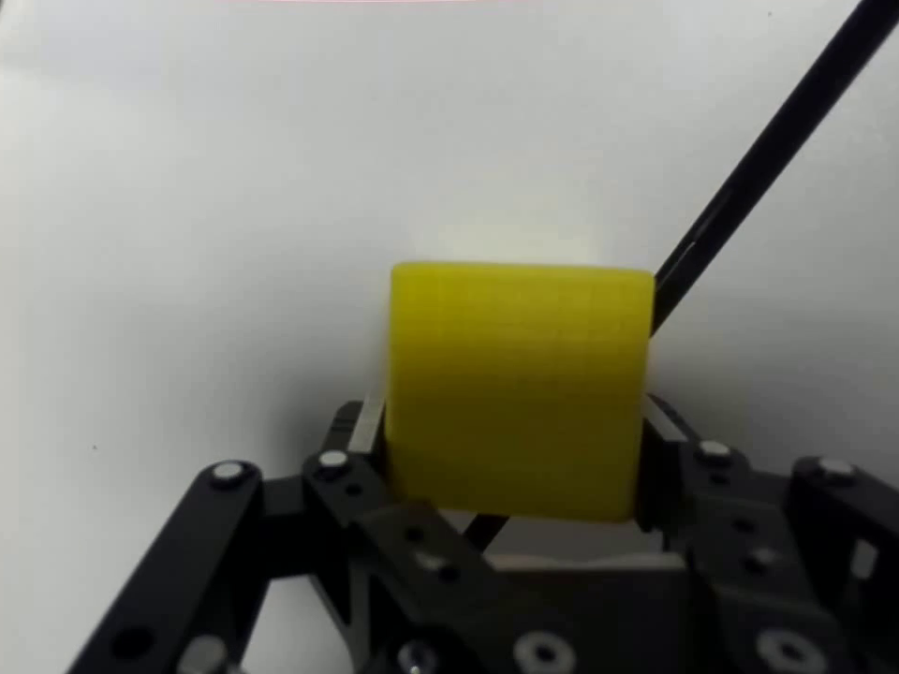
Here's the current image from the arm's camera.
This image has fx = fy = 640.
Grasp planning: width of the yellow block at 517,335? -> approx. 0.052 m
